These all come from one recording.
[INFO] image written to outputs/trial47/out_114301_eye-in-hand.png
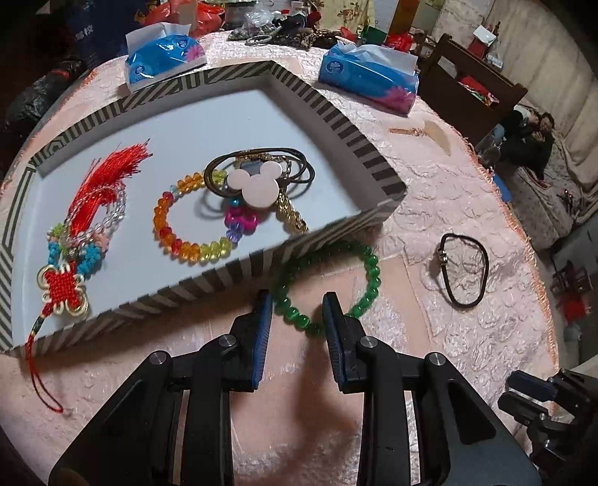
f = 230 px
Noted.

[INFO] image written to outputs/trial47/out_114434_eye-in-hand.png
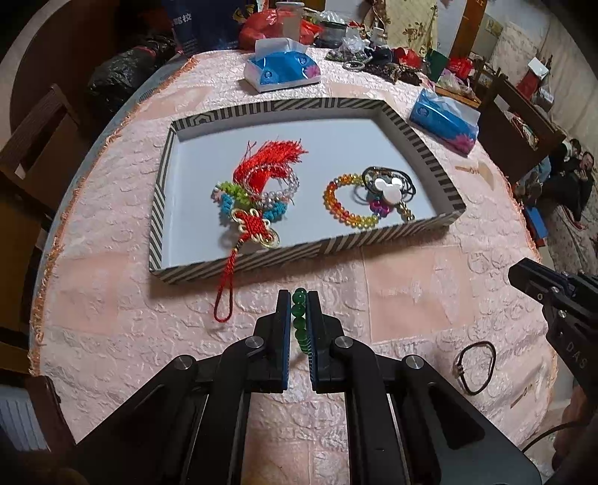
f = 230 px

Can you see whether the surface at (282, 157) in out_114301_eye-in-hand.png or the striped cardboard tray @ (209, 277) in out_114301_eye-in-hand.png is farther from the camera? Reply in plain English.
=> Of the pair the surface at (282, 157) in out_114301_eye-in-hand.png and the striped cardboard tray @ (209, 277) in out_114301_eye-in-hand.png, the one farther out is the surface at (282, 157) in out_114301_eye-in-hand.png.
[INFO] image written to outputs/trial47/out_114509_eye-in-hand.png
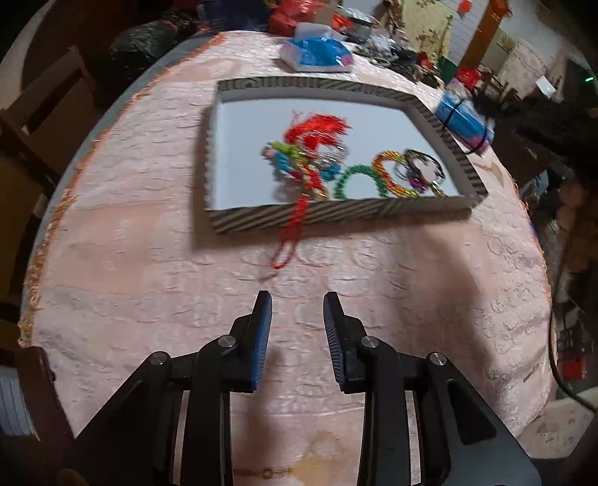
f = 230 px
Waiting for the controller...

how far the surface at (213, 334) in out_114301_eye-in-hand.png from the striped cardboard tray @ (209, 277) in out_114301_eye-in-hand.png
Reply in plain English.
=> distance from the surface at (213, 334) in out_114301_eye-in-hand.png to the striped cardboard tray @ (209, 277) in out_114301_eye-in-hand.png is roughly 0.039 m
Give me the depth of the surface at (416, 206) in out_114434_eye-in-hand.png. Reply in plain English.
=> The depth at the surface at (416, 206) in out_114434_eye-in-hand.png is 0.248 m.
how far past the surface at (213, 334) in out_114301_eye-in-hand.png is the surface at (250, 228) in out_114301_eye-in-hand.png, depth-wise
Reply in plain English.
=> With the surface at (213, 334) in out_114301_eye-in-hand.png set to zero depth, the surface at (250, 228) in out_114301_eye-in-hand.png sits at 0.028 m.
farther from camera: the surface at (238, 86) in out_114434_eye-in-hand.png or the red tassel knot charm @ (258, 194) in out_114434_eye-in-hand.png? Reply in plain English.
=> Of the surface at (238, 86) in out_114434_eye-in-hand.png and the red tassel knot charm @ (258, 194) in out_114434_eye-in-hand.png, the camera is farther from the surface at (238, 86) in out_114434_eye-in-hand.png.
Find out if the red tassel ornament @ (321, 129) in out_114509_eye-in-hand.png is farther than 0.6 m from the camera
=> No
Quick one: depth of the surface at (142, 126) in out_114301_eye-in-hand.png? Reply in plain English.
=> Measured from the camera, the surface at (142, 126) in out_114301_eye-in-hand.png is 0.182 m away.
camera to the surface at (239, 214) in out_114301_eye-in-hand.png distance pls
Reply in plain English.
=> Relative to the camera, the surface at (239, 214) in out_114301_eye-in-hand.png sits at a depth of 0.144 m.
